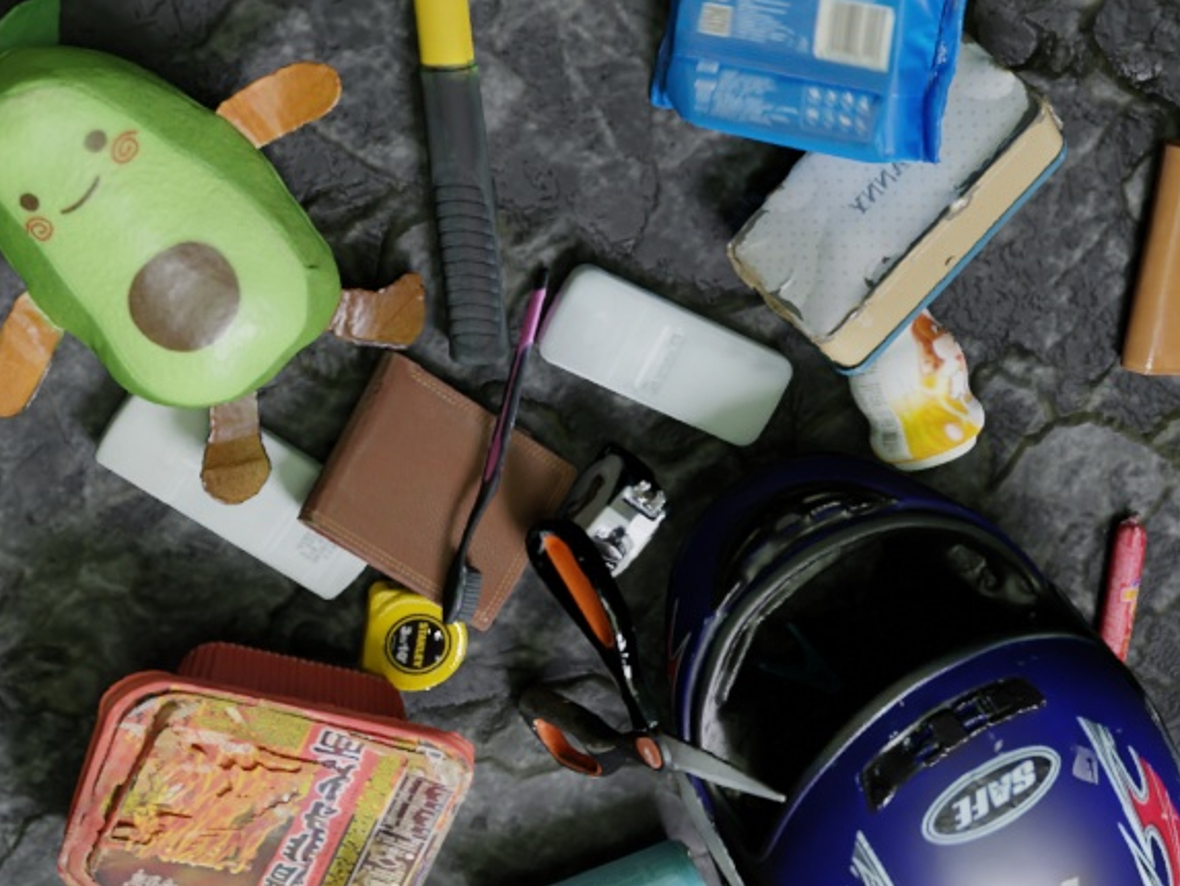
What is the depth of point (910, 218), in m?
0.926
